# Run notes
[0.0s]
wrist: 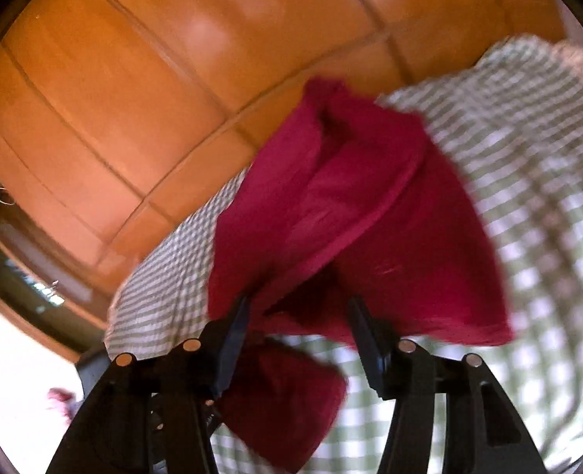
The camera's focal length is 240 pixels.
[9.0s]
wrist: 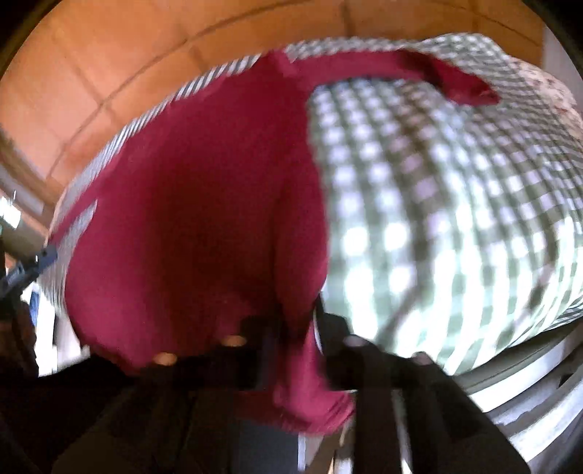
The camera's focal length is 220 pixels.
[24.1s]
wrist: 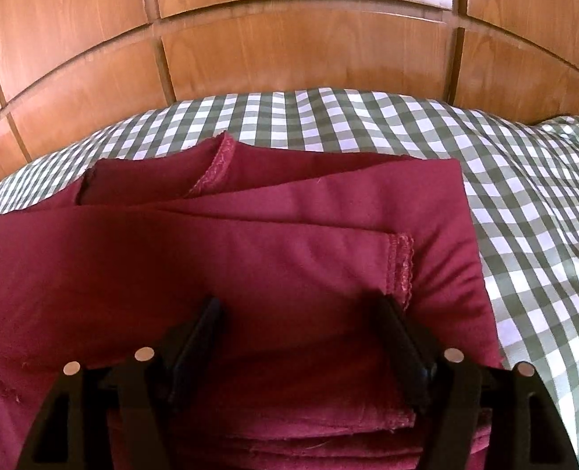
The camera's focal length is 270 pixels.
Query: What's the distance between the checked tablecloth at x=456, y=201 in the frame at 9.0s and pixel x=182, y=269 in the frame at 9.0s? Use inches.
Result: Approximately 8.7 inches.
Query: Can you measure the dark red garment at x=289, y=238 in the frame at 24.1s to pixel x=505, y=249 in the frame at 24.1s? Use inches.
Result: I get 5.7 inches.
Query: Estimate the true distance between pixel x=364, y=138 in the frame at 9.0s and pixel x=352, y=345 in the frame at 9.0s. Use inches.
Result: It's about 7.1 inches.
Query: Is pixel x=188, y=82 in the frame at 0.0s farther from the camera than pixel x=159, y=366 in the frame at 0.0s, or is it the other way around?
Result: That would be pixel x=188, y=82 in the frame at 0.0s.
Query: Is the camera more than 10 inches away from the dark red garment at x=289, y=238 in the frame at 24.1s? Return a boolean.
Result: False
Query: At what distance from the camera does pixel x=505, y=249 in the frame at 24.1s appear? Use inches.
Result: Approximately 5.5 inches.
